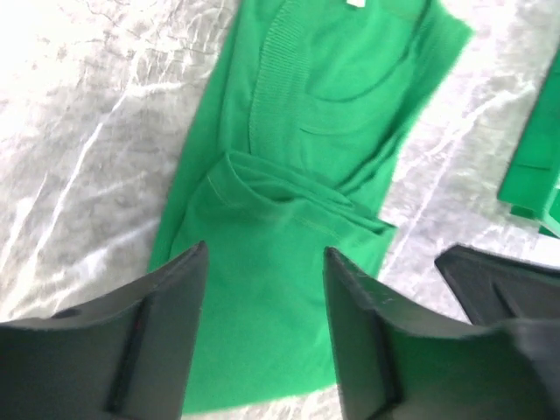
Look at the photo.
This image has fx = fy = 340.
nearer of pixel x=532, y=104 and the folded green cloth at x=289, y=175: folded green cloth at x=289, y=175
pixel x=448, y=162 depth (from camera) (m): 0.367
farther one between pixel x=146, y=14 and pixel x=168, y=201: pixel x=168, y=201
